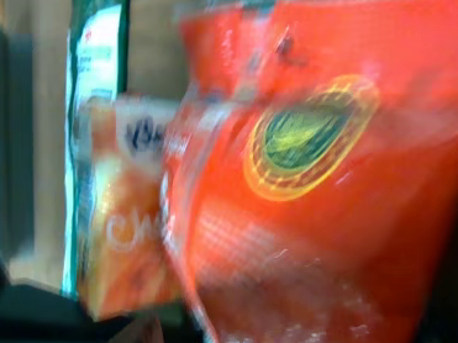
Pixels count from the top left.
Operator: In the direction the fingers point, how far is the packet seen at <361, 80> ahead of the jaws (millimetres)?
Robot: The remaining forward travel before the fingers are even with the packet seen at <361, 80> is 14 millimeters.
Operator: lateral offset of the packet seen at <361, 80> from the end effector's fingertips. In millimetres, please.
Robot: The off-center distance of the packet seen at <361, 80> from the gripper centerline is 19 millimeters right.
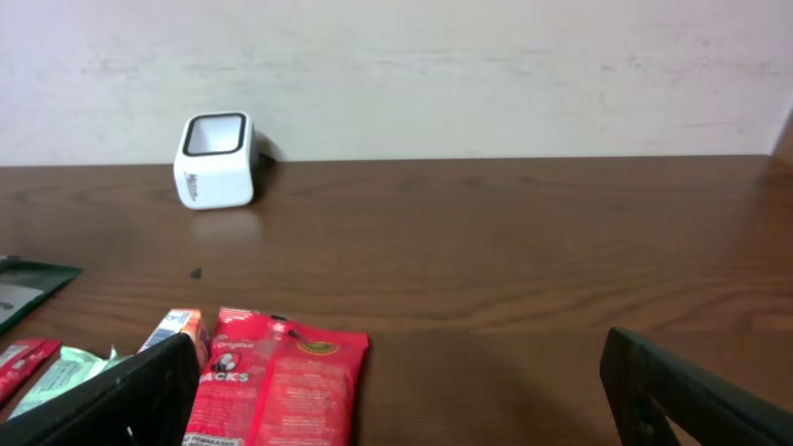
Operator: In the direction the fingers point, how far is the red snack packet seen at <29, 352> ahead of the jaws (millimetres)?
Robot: The remaining forward travel before the fingers are even with the red snack packet seen at <29, 352> is 156 millimeters.
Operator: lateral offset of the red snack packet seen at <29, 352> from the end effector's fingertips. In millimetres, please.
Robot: The off-center distance of the red snack packet seen at <29, 352> from the gripper centerline is 273 millimeters left.
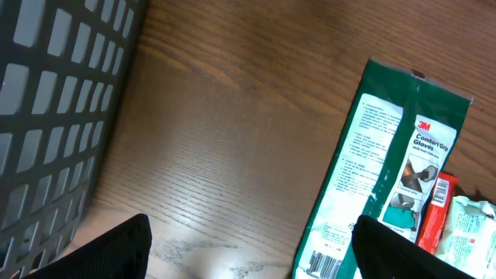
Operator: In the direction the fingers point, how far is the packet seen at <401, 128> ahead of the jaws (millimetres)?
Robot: The remaining forward travel before the fingers are even with the packet seen at <401, 128> is 196 millimeters.
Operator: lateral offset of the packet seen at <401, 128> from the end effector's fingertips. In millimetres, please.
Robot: The off-center distance of the packet seen at <401, 128> from the gripper centerline is 176 millimeters right.
